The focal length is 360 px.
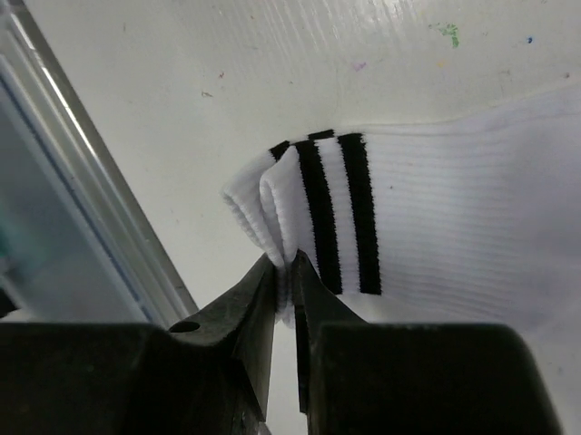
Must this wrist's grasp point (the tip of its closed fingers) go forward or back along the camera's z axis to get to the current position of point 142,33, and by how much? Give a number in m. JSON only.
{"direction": "forward", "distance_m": 0.022}

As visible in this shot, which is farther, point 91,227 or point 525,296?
point 91,227

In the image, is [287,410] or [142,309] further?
[142,309]

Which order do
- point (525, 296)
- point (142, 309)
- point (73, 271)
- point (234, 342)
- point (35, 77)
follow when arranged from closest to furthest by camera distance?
point (234, 342) → point (525, 296) → point (35, 77) → point (142, 309) → point (73, 271)

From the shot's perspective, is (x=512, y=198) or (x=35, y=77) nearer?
(x=512, y=198)

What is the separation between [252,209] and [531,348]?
11.7 cm

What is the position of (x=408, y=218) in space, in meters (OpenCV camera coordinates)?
(0.042, 0.001, 0.134)

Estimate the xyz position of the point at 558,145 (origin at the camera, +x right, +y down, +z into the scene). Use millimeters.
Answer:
(74, -20, 100)

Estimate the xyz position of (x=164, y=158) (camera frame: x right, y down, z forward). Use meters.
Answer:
(-0.077, -0.033, 0.206)

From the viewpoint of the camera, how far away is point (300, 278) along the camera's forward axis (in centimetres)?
11.2

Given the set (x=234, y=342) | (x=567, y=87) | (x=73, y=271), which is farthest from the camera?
(x=73, y=271)

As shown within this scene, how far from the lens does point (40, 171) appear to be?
30.6 cm

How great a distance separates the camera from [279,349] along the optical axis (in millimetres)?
231

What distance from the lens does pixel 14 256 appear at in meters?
0.492

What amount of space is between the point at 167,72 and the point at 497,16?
5.62 inches

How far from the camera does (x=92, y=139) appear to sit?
24.0 cm

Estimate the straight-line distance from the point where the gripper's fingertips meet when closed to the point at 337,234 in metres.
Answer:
0.024

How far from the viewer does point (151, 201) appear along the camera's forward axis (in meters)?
0.235

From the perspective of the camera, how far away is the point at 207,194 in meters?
0.200

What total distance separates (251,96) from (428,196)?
84mm

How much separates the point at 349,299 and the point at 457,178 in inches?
2.99

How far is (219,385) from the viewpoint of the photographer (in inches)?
2.19

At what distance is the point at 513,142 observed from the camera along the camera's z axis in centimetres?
10.6

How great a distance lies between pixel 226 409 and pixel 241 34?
13.3 cm

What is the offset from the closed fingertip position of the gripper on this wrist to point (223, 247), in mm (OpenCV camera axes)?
(-39, 1, 64)

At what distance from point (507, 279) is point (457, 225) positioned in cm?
2.6

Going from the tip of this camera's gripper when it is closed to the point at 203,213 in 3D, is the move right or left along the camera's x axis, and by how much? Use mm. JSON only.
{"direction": "left", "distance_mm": 50}
